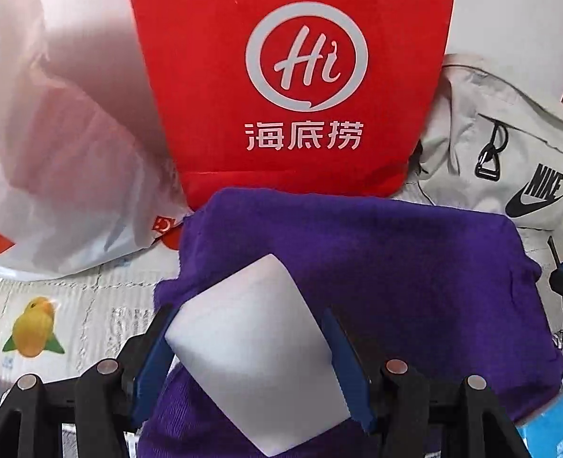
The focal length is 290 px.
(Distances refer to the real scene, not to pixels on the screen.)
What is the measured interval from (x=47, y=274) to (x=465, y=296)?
39.9cm

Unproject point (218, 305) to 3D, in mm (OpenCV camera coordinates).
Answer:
(-21, 26, 93)

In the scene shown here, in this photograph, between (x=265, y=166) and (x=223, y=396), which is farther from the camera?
(x=265, y=166)

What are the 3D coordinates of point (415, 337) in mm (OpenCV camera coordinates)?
(114, 89, 214)

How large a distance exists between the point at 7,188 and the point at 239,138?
0.176 m

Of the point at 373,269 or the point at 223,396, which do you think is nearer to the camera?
the point at 223,396

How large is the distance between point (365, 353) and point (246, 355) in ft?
0.135

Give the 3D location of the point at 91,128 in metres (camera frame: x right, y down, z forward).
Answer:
(-0.138, -0.076, 0.173)

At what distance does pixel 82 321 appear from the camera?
0.206 m

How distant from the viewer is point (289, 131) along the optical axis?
8.74 inches

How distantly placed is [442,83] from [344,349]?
28.8cm

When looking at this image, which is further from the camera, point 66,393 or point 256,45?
point 256,45

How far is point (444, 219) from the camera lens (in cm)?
26.7

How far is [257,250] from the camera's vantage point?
9.87 inches

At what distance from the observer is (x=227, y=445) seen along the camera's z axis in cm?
13.4

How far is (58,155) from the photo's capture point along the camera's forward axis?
146mm

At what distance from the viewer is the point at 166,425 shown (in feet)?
0.432

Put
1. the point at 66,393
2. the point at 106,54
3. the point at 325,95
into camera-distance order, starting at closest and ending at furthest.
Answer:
the point at 66,393
the point at 325,95
the point at 106,54

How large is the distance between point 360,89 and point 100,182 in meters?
0.209

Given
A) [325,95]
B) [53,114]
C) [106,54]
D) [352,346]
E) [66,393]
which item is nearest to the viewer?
[66,393]

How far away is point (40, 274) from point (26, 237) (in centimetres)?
7.6

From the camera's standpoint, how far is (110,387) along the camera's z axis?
6.0 centimetres

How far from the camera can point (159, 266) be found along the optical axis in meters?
0.249
